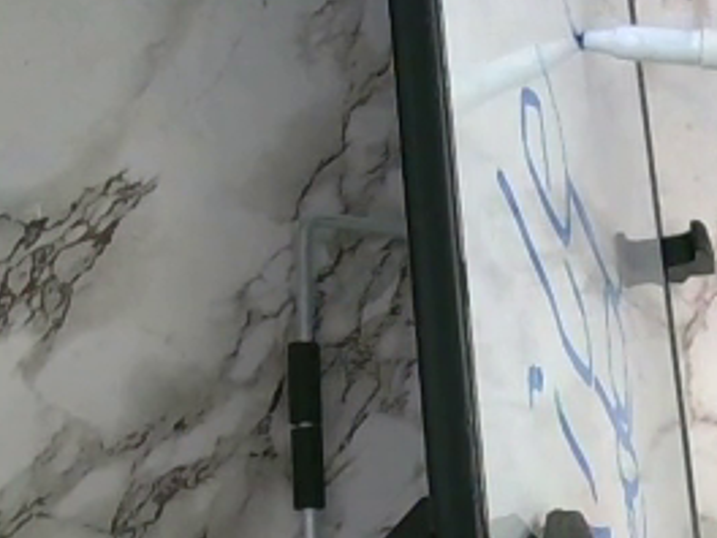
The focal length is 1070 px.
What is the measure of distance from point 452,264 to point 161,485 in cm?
22.4

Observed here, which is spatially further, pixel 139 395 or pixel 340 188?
pixel 340 188

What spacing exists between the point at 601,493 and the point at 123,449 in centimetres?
17.4

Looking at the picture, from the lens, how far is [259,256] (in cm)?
36.0

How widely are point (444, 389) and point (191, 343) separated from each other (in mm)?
232

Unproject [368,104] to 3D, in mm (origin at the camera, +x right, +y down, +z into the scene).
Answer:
(5, -58, 394)

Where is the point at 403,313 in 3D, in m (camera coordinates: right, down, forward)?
(0.016, 0.016, 0.375)

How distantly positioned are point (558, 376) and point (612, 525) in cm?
4.7

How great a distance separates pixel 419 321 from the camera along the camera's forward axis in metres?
0.12

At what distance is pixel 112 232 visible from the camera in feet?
1.12

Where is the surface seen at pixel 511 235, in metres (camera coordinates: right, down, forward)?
(0.022, -0.005, 0.153)

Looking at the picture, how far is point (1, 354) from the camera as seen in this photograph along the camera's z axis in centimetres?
31.8

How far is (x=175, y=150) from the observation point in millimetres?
359

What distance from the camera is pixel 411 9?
0.421ft

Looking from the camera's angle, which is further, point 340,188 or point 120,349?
point 340,188

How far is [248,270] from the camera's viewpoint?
14.03 inches

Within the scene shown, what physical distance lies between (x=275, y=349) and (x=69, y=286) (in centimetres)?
6.4

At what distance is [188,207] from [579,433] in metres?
0.20

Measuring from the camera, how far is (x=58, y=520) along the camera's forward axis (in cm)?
31.0

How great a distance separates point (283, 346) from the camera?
354mm
